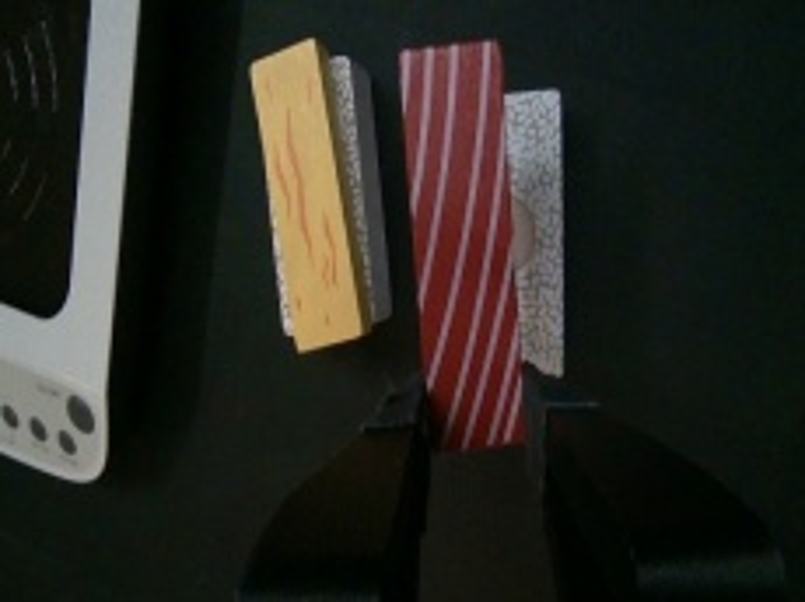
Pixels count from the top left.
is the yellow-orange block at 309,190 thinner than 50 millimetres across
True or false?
true
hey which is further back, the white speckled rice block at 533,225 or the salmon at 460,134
white speckled rice block
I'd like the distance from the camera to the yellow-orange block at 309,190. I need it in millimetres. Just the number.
184
